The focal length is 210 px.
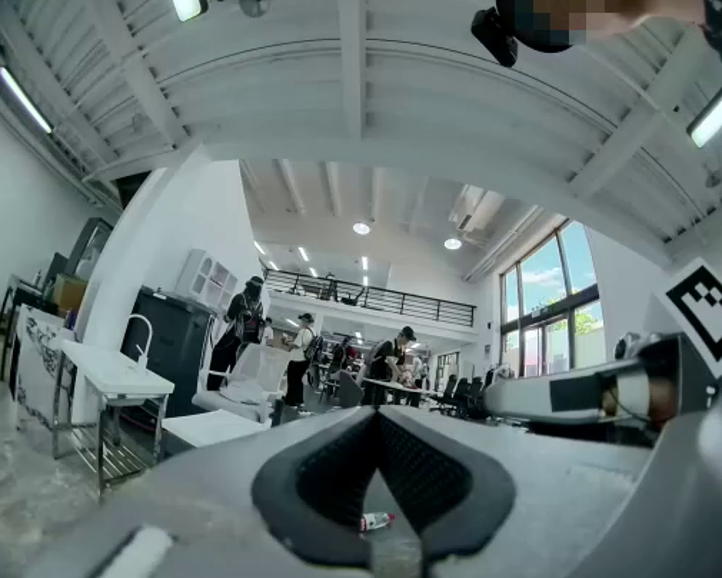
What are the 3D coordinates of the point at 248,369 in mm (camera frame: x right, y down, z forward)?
(-914, 645, 1570)

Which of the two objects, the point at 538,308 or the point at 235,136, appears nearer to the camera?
the point at 235,136

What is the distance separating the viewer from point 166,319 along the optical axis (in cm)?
127.5

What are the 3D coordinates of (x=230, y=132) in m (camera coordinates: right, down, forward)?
(-1.142, -1.376, 1.506)

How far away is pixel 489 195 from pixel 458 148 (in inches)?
155.54

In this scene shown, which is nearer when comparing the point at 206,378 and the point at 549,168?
the point at 549,168

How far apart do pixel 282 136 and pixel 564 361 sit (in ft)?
17.06

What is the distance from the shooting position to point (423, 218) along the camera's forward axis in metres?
6.33

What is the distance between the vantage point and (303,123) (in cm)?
141.9

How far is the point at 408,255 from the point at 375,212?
1756 mm

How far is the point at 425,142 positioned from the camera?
135.4 centimetres

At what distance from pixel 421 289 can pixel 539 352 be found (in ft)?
12.61

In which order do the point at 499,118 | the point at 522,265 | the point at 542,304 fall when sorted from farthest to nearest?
the point at 522,265, the point at 542,304, the point at 499,118

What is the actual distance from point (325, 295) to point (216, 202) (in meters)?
4.53

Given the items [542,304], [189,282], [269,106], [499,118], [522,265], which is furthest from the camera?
[522,265]

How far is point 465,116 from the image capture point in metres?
1.20

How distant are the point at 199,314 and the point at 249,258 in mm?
2917

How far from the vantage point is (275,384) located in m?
1.48

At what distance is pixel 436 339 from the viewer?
654.1 cm

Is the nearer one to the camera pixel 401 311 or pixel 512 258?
pixel 512 258

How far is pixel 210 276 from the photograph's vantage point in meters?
2.85

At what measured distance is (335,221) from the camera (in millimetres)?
7341

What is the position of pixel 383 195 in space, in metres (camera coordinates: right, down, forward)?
(0.658, -2.754, 6.040)
